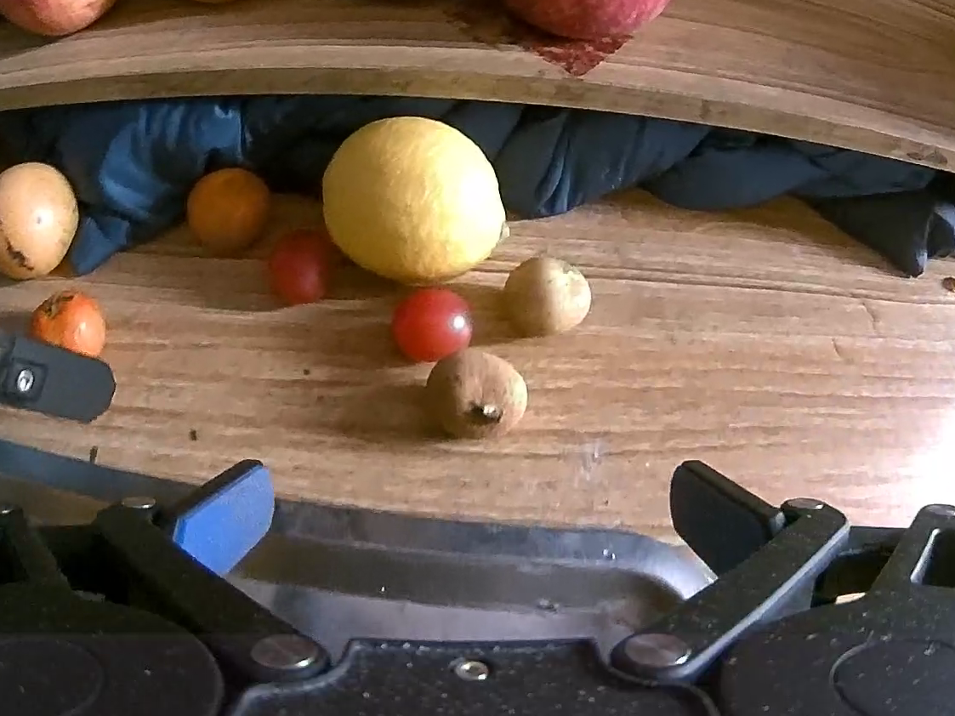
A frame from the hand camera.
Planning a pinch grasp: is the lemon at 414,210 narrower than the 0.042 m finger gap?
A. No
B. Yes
A
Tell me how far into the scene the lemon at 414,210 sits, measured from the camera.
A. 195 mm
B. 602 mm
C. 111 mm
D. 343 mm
A
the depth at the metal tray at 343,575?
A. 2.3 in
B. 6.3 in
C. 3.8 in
B
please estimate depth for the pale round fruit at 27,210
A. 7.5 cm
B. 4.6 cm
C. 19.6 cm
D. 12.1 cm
C
